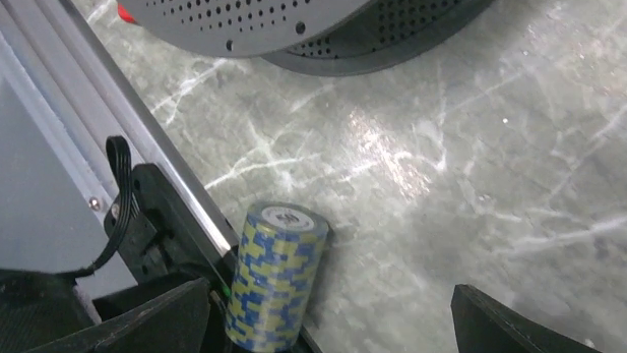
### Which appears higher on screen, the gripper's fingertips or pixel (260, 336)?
In the photo, the gripper's fingertips appear higher than pixel (260, 336).

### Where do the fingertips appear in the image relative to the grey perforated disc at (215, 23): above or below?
The fingertips appear below the grey perforated disc at (215, 23) in the image.

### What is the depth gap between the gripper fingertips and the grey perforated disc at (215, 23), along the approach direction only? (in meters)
Measured along the approach axis, the fingertips are short of the grey perforated disc at (215, 23) by 0.072 m.

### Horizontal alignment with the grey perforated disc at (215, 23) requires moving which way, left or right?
With the gripper as reference, the grey perforated disc at (215, 23) sits to the left.

